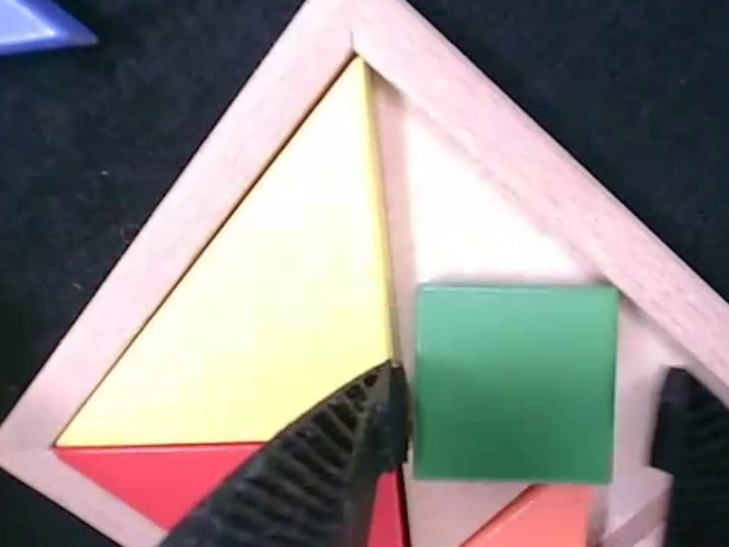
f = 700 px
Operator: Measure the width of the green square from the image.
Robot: About 3.6cm.
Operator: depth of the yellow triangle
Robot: About 13.1cm.
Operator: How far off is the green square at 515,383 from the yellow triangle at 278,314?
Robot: About 4.6cm.
